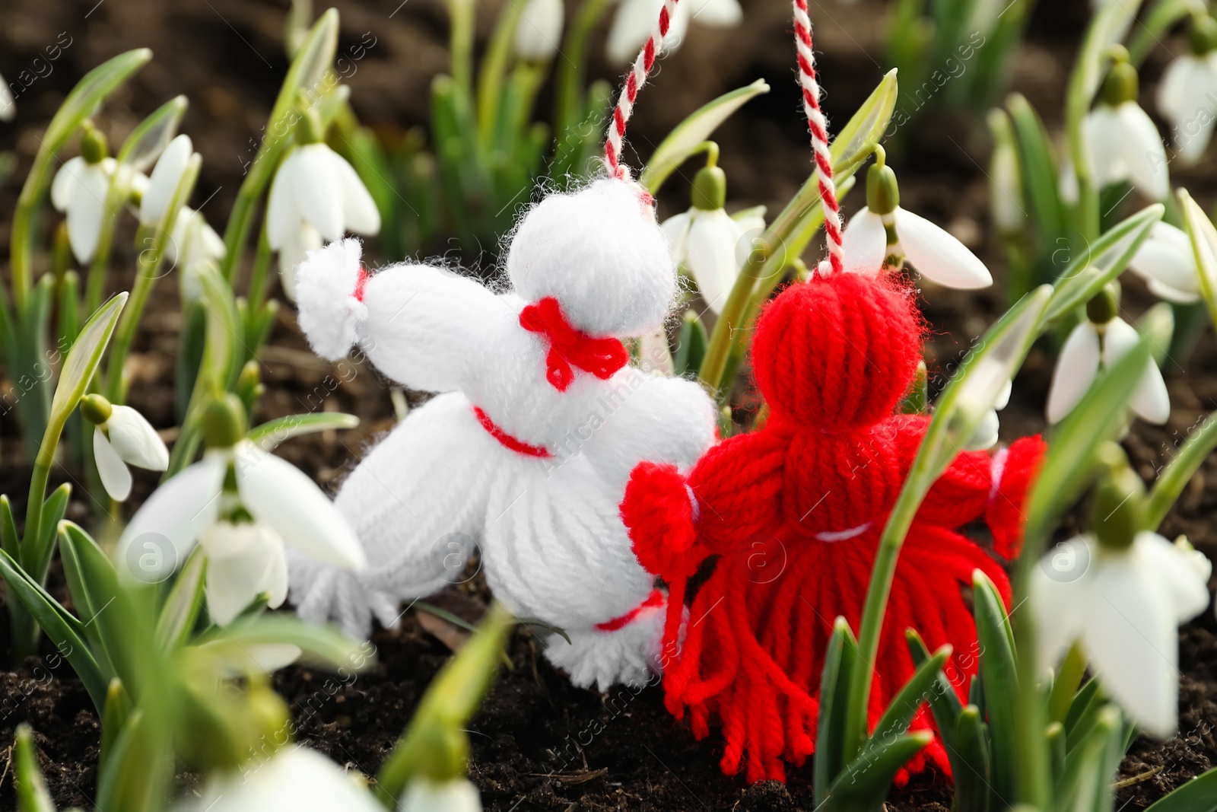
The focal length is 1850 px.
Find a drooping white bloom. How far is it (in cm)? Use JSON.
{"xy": [235, 531], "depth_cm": 22.2}
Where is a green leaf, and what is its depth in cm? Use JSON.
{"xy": [1081, 446], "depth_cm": 19.5}
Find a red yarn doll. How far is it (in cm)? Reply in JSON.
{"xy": [818, 529], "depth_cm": 25.7}
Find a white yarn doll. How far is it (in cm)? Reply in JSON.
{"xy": [514, 428], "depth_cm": 26.3}
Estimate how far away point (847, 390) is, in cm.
24.5
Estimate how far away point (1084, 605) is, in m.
0.20
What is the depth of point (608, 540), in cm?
26.5
